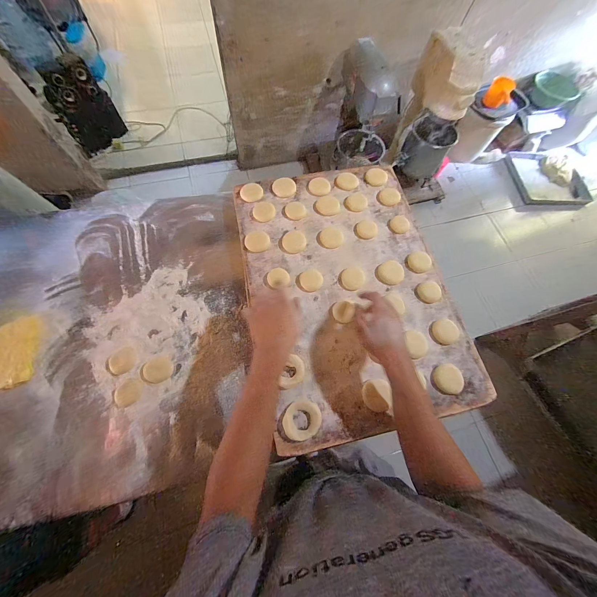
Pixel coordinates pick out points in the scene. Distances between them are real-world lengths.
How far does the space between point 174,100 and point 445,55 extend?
2.03 metres

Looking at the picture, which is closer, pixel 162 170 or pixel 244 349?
pixel 244 349

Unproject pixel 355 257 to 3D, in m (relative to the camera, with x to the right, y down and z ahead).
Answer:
(0.132, -0.096, 0.608)

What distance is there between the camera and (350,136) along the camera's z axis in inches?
61.59

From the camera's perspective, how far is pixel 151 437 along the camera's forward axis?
1.573ft

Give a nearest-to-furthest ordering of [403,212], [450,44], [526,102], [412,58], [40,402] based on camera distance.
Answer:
[40,402], [403,212], [450,44], [412,58], [526,102]

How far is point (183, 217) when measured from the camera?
668 millimetres

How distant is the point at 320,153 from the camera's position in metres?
1.81

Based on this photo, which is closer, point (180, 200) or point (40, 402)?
point (40, 402)

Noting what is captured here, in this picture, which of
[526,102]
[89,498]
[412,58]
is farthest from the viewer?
[526,102]

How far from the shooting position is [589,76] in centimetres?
164.4

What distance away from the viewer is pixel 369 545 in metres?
0.26

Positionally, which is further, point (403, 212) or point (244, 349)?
point (403, 212)

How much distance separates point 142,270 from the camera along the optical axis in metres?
0.60

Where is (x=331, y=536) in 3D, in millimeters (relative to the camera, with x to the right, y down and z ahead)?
(35, 255, 279)

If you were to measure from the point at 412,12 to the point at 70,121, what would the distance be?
2.14m

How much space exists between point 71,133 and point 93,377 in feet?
6.65

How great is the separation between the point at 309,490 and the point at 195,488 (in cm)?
20.0

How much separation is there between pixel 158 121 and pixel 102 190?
0.74 meters

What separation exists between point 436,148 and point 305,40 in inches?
37.01

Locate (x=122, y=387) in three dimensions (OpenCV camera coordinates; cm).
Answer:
(-33.8, 17.1, 50.3)

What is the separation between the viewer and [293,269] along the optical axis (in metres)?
0.58

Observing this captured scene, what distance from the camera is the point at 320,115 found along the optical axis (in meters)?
1.66
